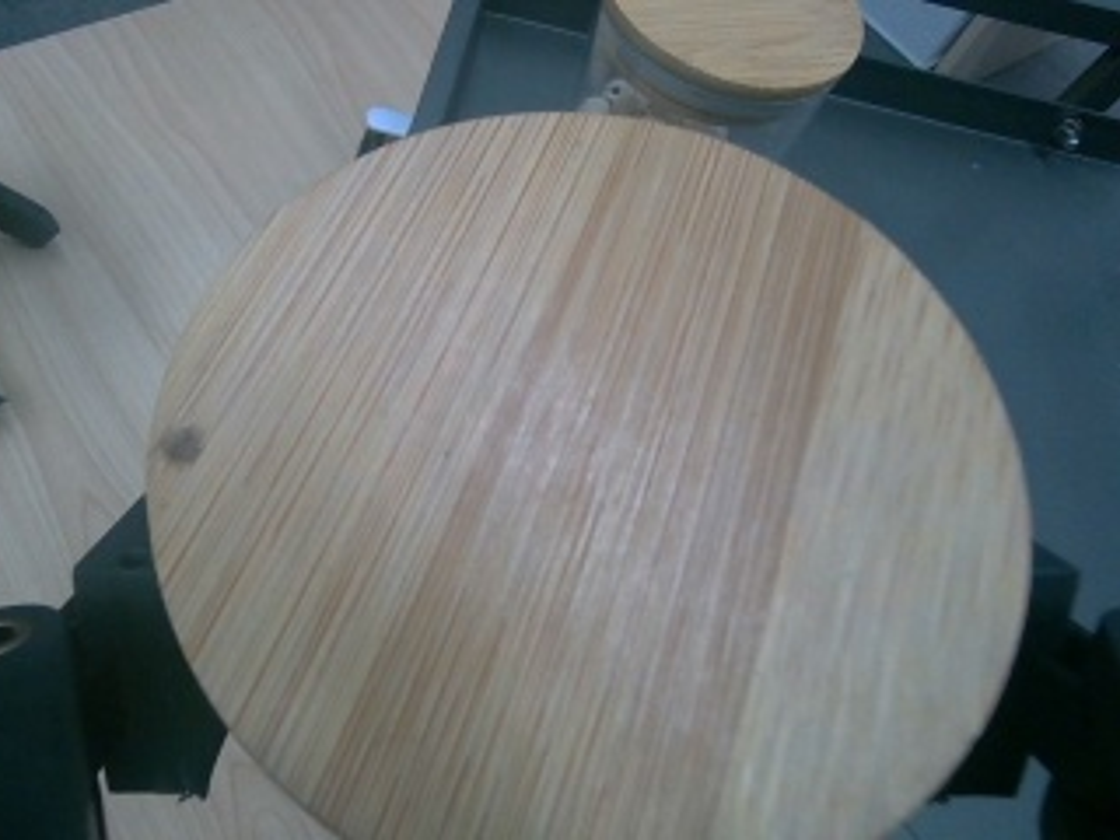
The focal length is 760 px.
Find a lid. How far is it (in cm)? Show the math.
Pixel: (582, 474)
Edge pixels: (148, 476), (1023, 476)
Size in the image = 1023 - 148 = 875 px
Physical size ≈ 7.9 cm
Depth = focal length · physical size / size in the image = 760 · 7.9 / 875 = 6.9 cm
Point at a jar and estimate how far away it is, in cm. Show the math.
Pixel: (729, 54)
Edge pixels: (589, 78), (838, 78)
Size in the image = 838 - 589 = 249 px
Physical size ≈ 5.7 cm
Depth = focal length · physical size / size in the image = 760 · 5.7 / 249 = 17.4 cm
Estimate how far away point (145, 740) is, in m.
0.08
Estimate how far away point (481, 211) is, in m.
0.08
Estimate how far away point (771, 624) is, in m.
0.06
